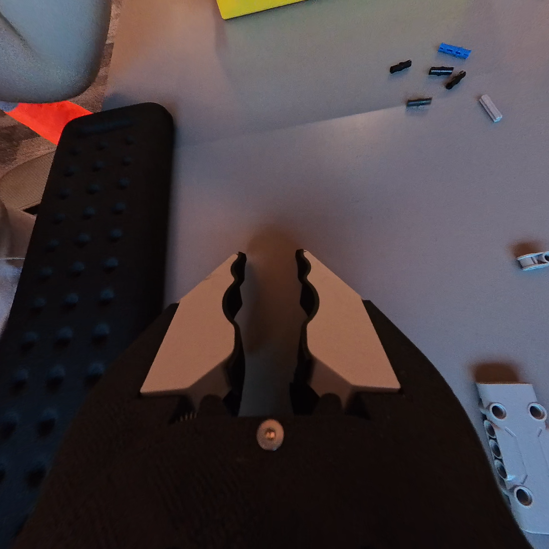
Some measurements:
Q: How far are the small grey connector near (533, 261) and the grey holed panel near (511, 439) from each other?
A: Around 9.4 cm.
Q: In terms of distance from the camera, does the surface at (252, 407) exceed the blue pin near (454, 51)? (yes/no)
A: No.
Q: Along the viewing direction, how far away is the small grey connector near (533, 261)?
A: Somewhere near 12.9 cm.
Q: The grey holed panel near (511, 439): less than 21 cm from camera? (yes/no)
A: Yes.
